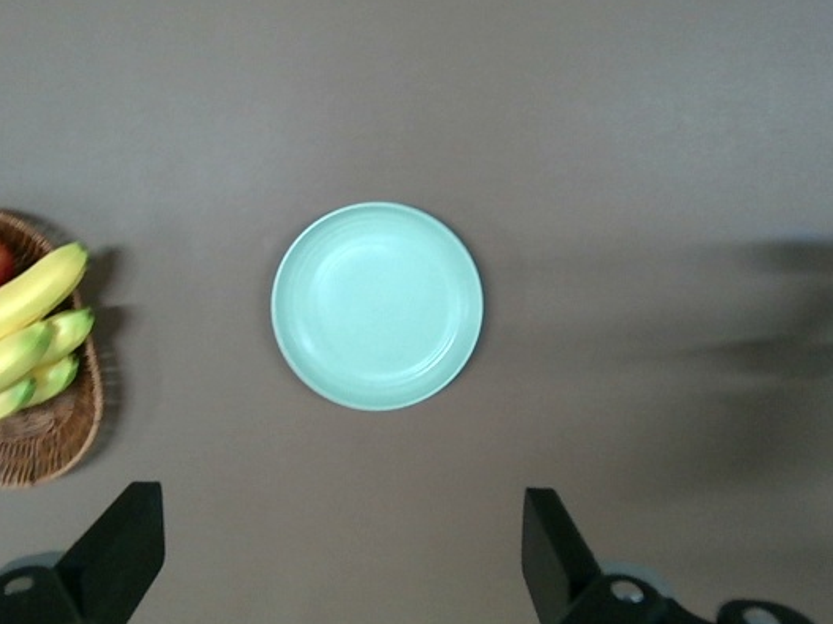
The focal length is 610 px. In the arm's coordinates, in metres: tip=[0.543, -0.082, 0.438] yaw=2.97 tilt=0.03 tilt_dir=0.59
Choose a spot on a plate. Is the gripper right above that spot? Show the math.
Plate: at (375, 288)
Where the gripper would land: (382, 305)
Gap right in the picture ≈ -0.007 m
Gap up in the picture ≈ 0.018 m
Picture right, in the arm's axes = (cos(yaw), sin(yaw)) = (cos(2.97), sin(2.97)) = (-0.985, 0.171)
Picture up, in the arm's axes = (-sin(yaw), cos(yaw)) = (-0.171, -0.985)
Move = gap right × picture right + gap up × picture up = -0.007 × (-0.985, 0.171) + 0.018 × (-0.171, -0.985) = (0.004, -0.019) m
Target = tip + move = (0.543, -0.082) + (0.004, -0.019) = (0.547, -0.101) m
Distance to move = √(0.004² + (-0.019)²) = 0.019 m
Lined up (within 0.02 m)? 0.019 < 0.02, so yes
